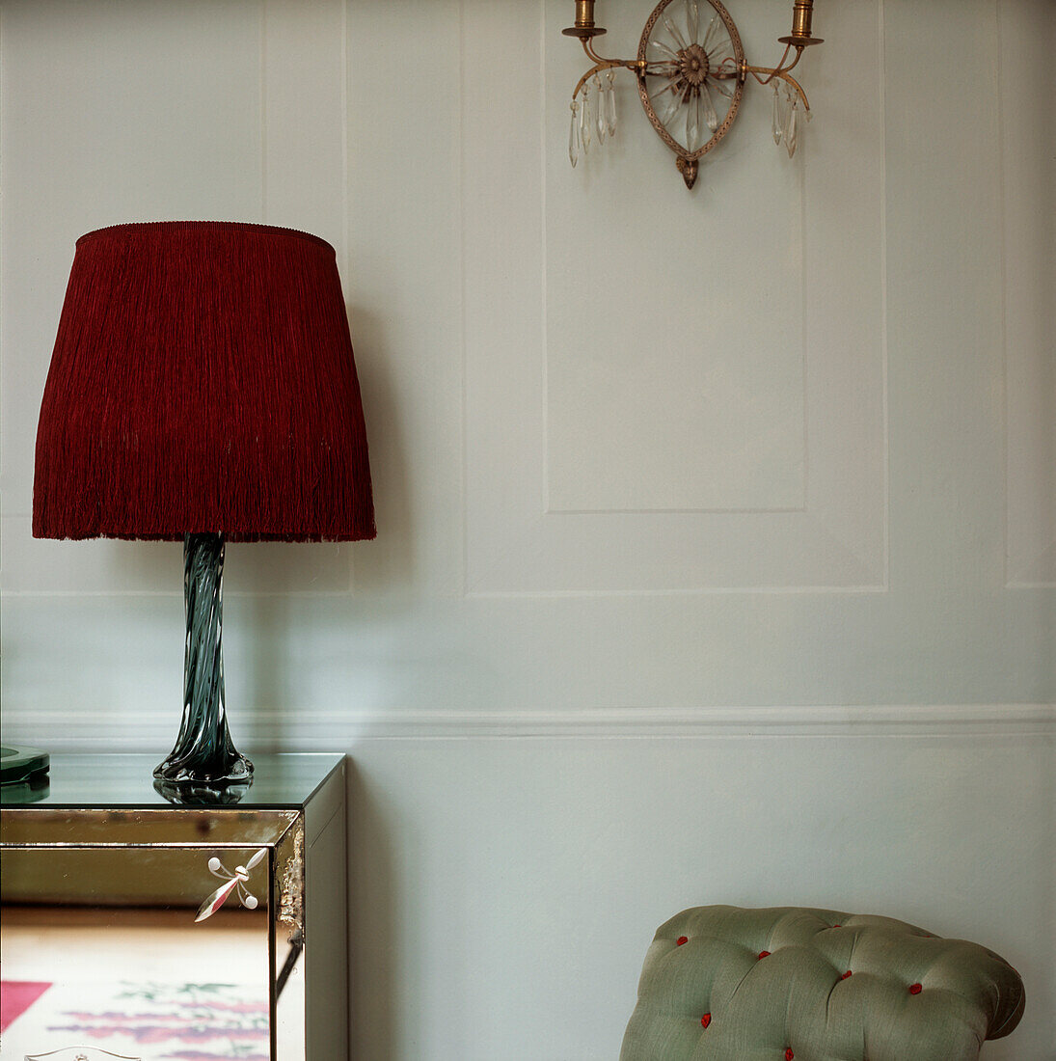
How far off is the lamp base foot from whoever took this picture?
A: 2.60 m
B: 1.70 m
Answer:
B
How far off is the table lamp from whoever took this picture?
A: 0.33 m
B: 1.57 m
C: 3.42 m
D: 0.72 m
Answer:
B
How far off is the dragonfly ornament from whoever took this picture?
A: 4.67 m
B: 7.99 m
C: 1.59 m
D: 2.73 m
Answer:
C
How far off is the twisted glass stem from whoever took this picture?
A: 1.09 m
B: 1.72 m
Answer:
B
